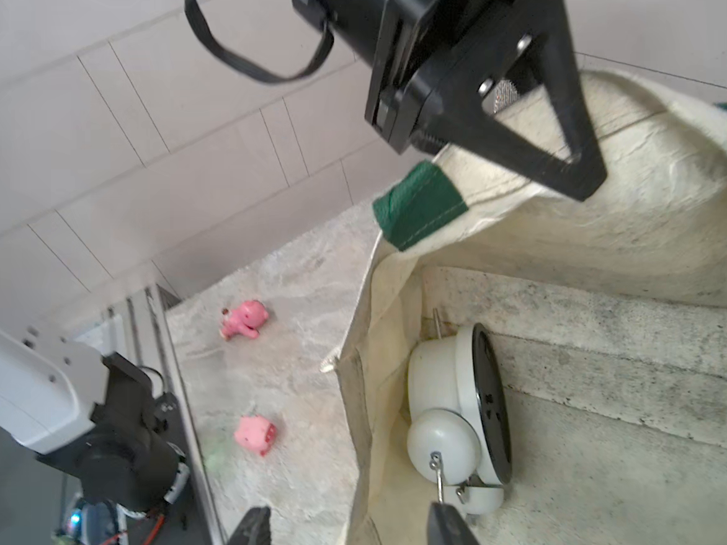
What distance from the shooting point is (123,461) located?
0.34 metres

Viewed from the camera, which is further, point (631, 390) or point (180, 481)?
point (180, 481)

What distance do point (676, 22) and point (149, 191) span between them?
2.473 ft

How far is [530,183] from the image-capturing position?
186 mm

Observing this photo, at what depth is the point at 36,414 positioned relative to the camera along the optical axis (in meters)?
0.29

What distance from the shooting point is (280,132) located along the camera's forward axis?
2.134ft

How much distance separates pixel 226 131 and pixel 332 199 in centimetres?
21.1

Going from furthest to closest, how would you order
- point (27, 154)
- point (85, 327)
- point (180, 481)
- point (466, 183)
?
point (85, 327) > point (27, 154) > point (180, 481) > point (466, 183)

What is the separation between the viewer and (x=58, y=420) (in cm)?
29.7

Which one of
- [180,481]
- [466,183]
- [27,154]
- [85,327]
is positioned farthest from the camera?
[85,327]

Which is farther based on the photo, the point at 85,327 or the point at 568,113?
the point at 85,327

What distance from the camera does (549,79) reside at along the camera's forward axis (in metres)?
0.17

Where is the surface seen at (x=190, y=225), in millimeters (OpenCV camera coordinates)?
(-275, -69, 654)

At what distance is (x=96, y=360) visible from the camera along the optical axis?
0.34m

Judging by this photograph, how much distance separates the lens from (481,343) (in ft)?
1.10

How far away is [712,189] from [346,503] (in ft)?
1.13

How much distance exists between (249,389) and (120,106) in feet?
1.26

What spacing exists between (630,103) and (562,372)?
23.8cm

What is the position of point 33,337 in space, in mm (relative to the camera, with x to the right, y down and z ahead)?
(-234, 43, 289)

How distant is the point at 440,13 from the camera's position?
0.15 meters

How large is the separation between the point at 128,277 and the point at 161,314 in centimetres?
8.8

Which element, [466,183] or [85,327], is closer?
[466,183]

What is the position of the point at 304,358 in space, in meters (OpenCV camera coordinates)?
(-0.073, 0.098, 0.503)
